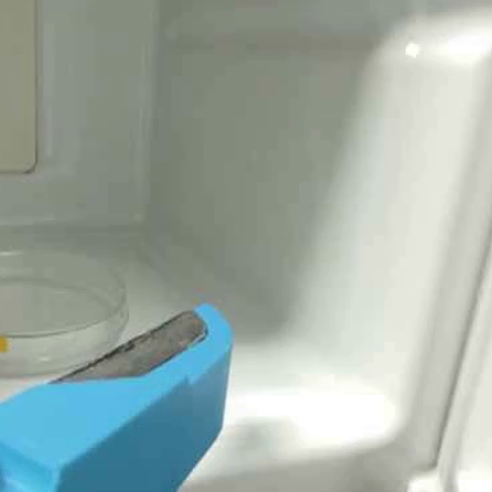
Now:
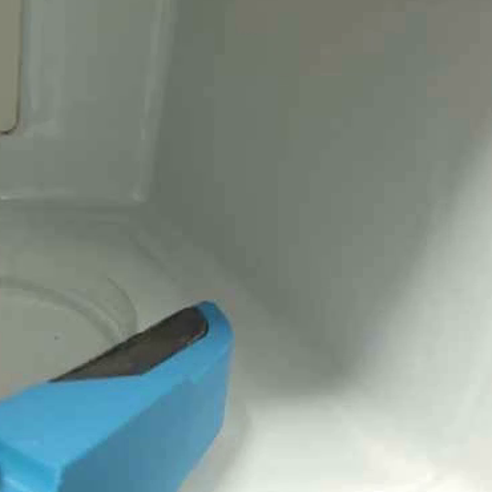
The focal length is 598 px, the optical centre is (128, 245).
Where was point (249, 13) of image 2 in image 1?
[204, 68]
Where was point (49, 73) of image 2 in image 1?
[60, 124]
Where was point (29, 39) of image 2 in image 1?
[43, 99]
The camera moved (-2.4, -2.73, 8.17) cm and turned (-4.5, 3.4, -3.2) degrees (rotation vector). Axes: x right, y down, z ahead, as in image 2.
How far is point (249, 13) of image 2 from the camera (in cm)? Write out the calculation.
Same point in image 1: (204, 68)
Lens distortion: small
Without the rotation = (204, 68) rotated by (4.5, -3.4, 3.2) degrees = (181, 21)
Disparity in x = 181 - 249 = -68 px
Pixels from centre = 181 - 128 = 53 px
Depth = (focal length × move right - pixels from centre × move ahead) / disparity = (598 × (-2.4) - 53 × 8.17) / (-68) = (-1435.2 - 433.01) / (-68) = -1868.21 / (-68) = 27.5 cm
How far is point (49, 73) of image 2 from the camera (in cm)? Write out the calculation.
Same point in image 1: (60, 124)
Lens distortion: small
Without the rotation = (60, 124) rotated by (4.5, -3.4, 3.2) degrees = (30, 68)
Disparity in x = 30 - 49 = -19 px
Pixels from centre = 30 - 128 = -98 px
Depth = (focal length × move right - pixels from centre × move ahead) / disparity = (598 × (-2.4) - (-98) × 8.17) / (-19) = (-1435.2 - (-800.66)) / (-19) = -634.54 / (-19) = 33.4 cm
